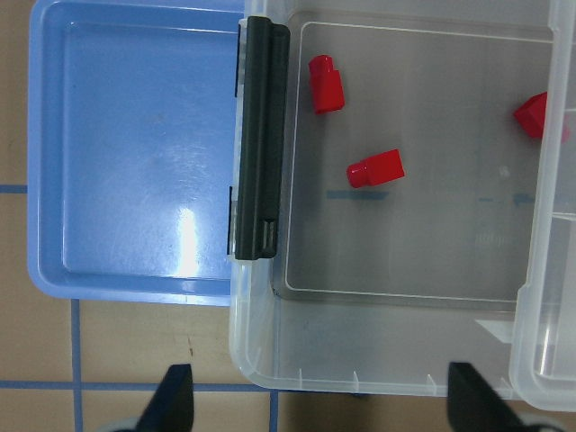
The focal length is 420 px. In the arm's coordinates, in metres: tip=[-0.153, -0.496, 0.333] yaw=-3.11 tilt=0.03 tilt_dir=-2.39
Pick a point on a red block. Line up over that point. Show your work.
Red block: pixel (381, 168)
Spot straight below the gripper: (295, 241)
Offset right in the picture: about 0.092 m
Offset up in the picture: about 0.084 m
Picture right, in the arm's axes = (cos(yaw), sin(yaw)) = (cos(-3.11), sin(-3.11)) = (-1.000, -0.032)
Picture up, in the arm's axes = (-sin(yaw), cos(yaw)) = (0.032, -1.000)
Move = offset right * picture right + offset up * picture up = 0.092 * (-1.000, -0.032) + 0.084 * (0.032, -1.000) = (-0.089, -0.087) m
Goal = tip + move = (-0.153, -0.496) + (-0.089, -0.087) = (-0.242, -0.583) m
Length of the move = sqrt((-0.089)^2 + (-0.087)^2) = 0.124 m
Lined up before the move (within 0.02 m)? 0.124 >= 0.02, so no
